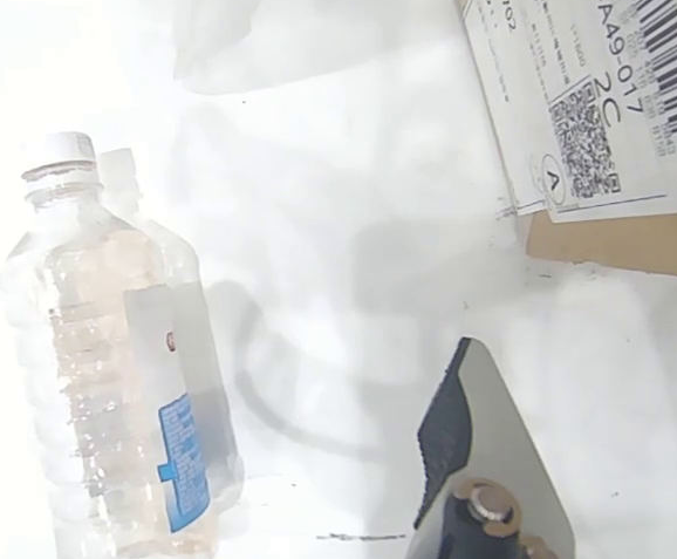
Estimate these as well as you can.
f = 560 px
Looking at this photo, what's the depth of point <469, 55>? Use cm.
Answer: About 21.2 cm from the camera.
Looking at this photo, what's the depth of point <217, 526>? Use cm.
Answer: About 22.5 cm from the camera.
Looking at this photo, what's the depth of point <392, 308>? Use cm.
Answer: About 22.2 cm from the camera.
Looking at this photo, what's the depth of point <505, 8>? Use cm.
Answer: About 16.1 cm from the camera.
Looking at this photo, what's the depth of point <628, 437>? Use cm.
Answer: About 22.6 cm from the camera.
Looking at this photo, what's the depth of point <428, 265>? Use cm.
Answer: About 22.0 cm from the camera.
